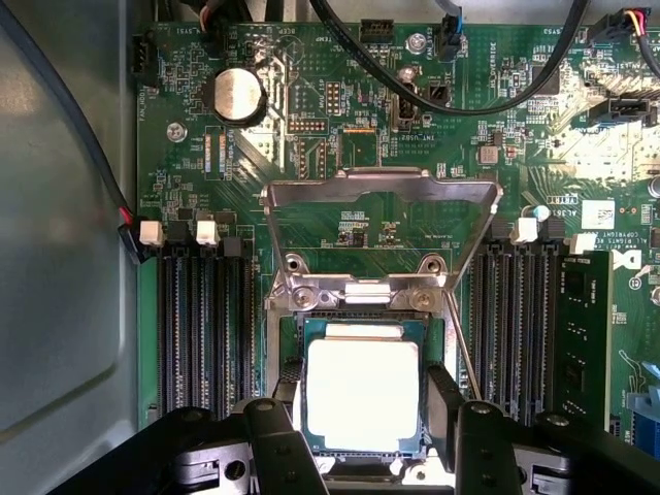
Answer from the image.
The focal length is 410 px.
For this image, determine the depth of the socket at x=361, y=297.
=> Looking through the camera, the socket at x=361, y=297 is about 15.7 cm away.
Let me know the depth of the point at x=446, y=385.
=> The point at x=446, y=385 appears at a camera distance of 12.9 cm.
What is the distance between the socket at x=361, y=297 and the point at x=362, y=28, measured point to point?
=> The straight-line distance between the socket at x=361, y=297 and the point at x=362, y=28 is 10.4 cm.
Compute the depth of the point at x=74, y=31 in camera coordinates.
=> The camera sees the point at x=74, y=31 at a depth of 12.5 cm.
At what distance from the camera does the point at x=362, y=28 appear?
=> Looking through the camera, the point at x=362, y=28 is about 15.6 cm away.
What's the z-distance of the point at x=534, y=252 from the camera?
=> From where the picture was taken, the point at x=534, y=252 is about 15.4 cm away.
